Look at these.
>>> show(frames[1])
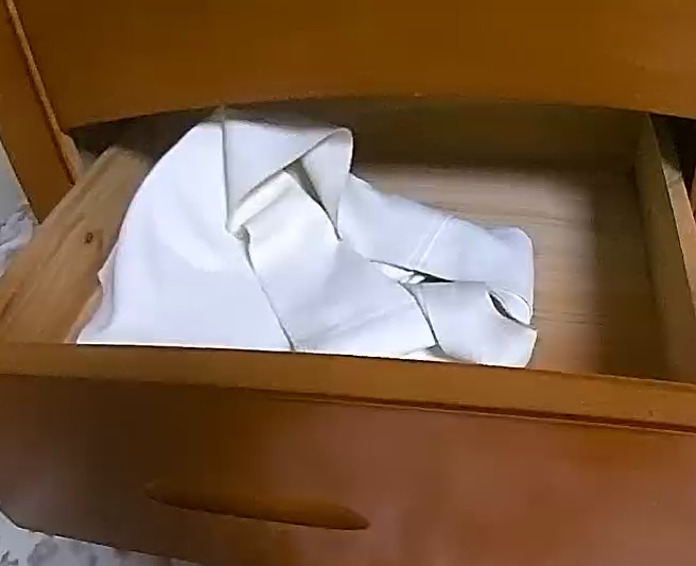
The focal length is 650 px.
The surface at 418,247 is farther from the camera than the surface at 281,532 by 104 millimeters.
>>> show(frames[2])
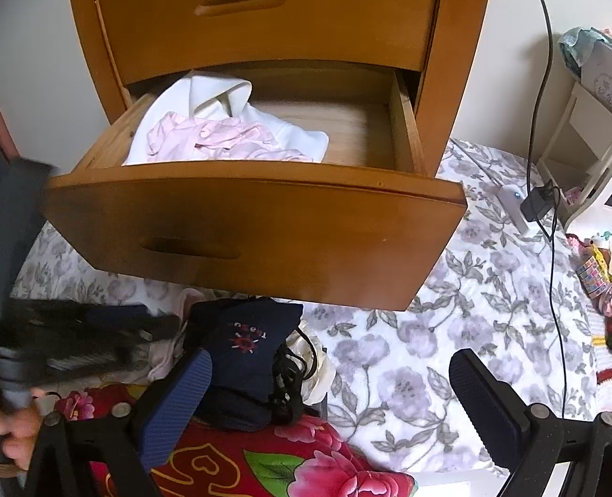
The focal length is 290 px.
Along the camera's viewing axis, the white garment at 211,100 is 307 millimeters out.
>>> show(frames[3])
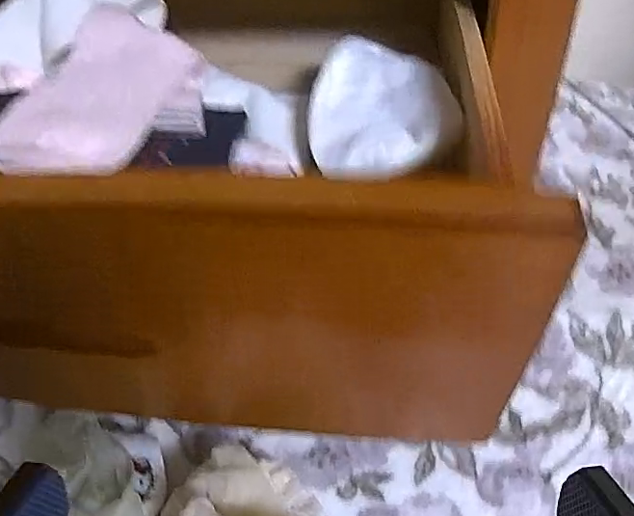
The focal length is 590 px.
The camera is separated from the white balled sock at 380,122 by 291 millimeters.
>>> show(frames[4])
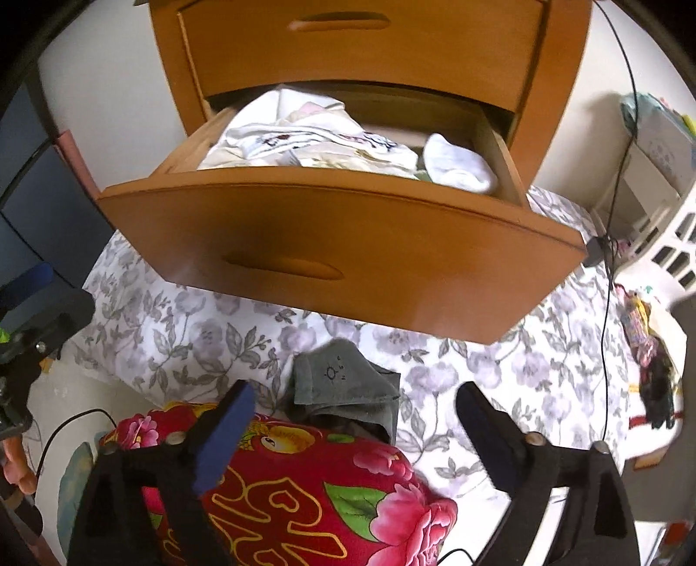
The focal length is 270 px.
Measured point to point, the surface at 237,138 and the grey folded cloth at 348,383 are 284 millimeters apart.
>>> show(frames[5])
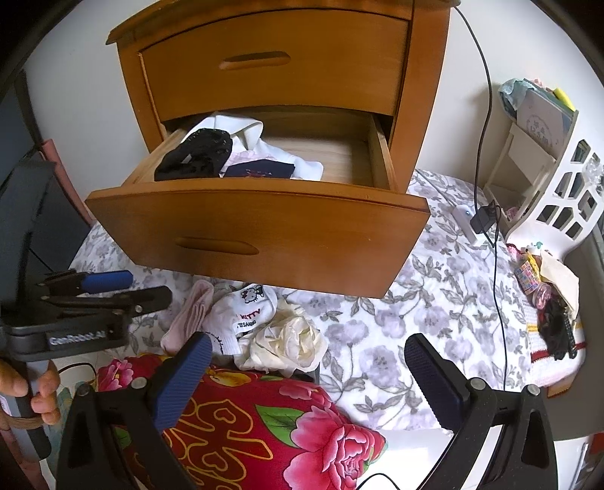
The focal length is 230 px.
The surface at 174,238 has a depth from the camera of 224 millimeters.
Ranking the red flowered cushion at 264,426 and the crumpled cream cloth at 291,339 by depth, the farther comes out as the crumpled cream cloth.
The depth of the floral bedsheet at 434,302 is 389 millimeters.
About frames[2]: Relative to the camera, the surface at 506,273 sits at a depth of 394 millimeters.
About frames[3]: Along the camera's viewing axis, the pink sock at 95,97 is 265 millimeters out.
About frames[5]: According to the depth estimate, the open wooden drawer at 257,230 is 197 millimeters from the camera.
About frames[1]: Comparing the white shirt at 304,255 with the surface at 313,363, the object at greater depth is the white shirt at 304,255.
